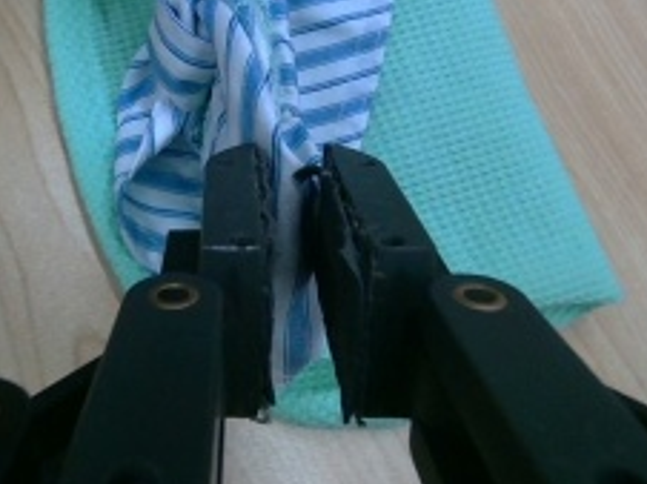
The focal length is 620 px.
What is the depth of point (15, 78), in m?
0.154
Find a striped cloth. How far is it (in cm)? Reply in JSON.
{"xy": [256, 64], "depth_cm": 9.0}
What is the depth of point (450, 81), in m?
0.158
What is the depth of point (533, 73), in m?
0.188
